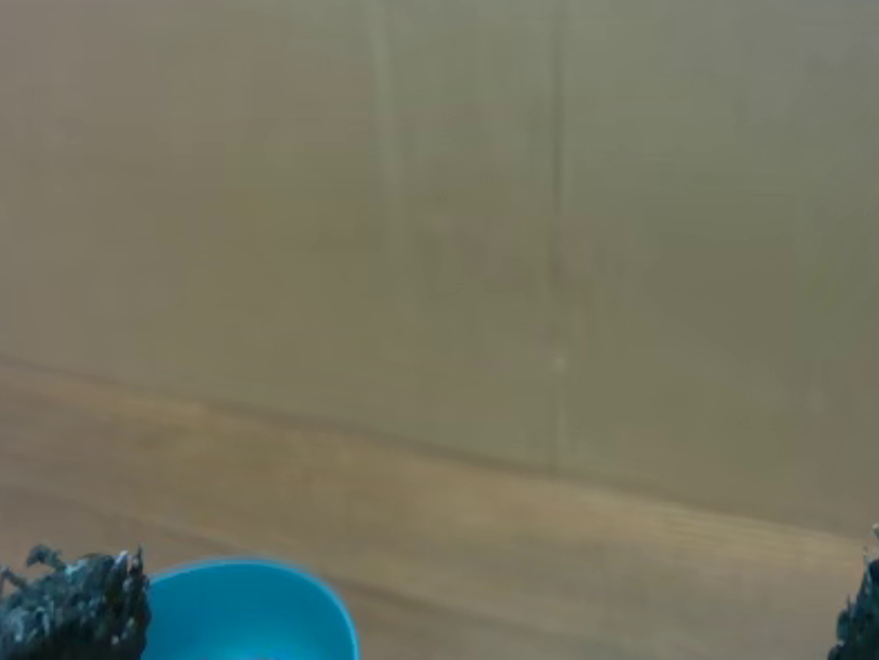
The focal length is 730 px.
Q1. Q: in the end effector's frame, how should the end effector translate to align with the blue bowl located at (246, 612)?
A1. 5.8 inches left, then 9.6 inches down

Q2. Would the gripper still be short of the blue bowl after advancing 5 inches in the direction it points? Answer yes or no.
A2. yes

